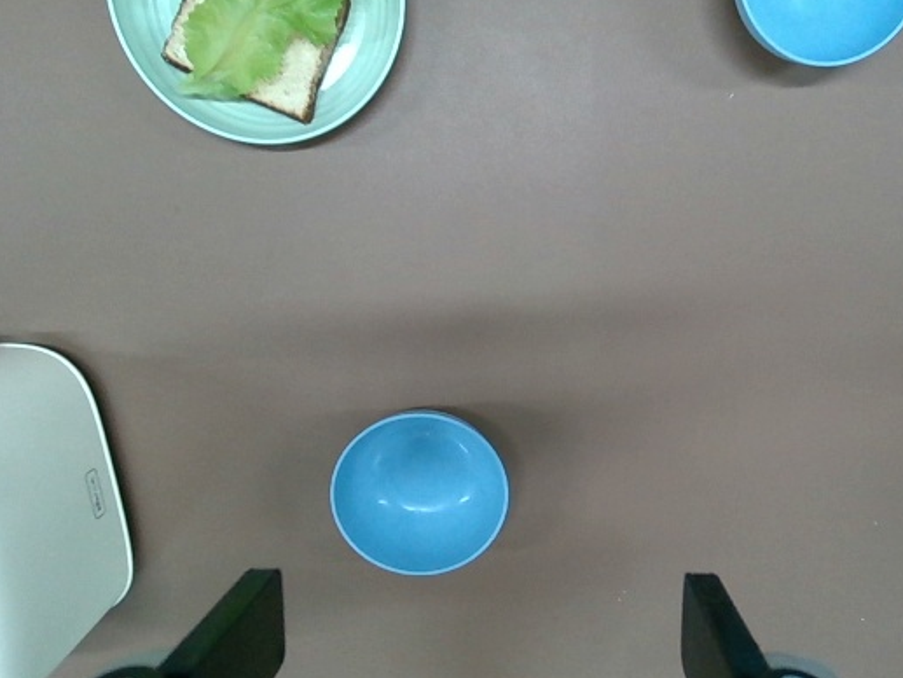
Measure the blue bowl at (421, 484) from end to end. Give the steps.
Actual span ~ 13.5 cm
Edges: (330, 492), (507, 492)
Apparent span = 507 - 330 = 177 px
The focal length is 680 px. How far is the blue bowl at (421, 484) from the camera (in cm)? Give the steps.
Depth = focal length * actual span / apparent span = 680 * 13.5 / 177 = 51.9 cm
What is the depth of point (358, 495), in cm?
53.6
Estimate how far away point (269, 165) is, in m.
0.51
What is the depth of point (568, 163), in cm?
51.8
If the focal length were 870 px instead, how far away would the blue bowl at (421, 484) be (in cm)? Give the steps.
Depth = focal length * actual span / apparent span = 870 * 13.5 / 177 = 66.4 cm
